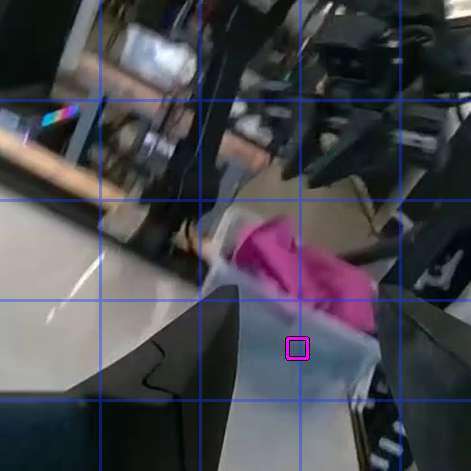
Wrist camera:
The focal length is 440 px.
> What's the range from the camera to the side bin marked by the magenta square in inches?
approx. 20.0 inches
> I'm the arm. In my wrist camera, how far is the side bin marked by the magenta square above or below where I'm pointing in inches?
9.7 inches down
